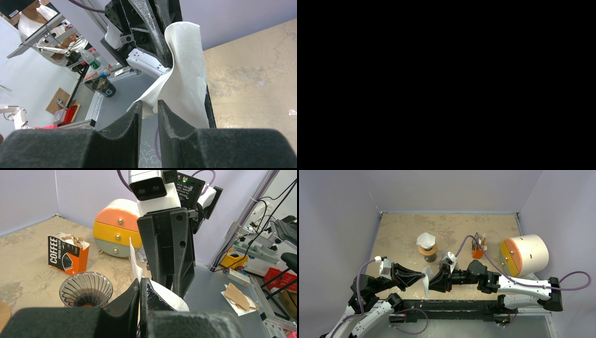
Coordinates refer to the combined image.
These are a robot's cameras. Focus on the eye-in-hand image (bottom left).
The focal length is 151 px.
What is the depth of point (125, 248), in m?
0.705
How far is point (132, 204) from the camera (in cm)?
70.2
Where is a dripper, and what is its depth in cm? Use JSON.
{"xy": [86, 289], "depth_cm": 37.7}
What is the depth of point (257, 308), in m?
0.689
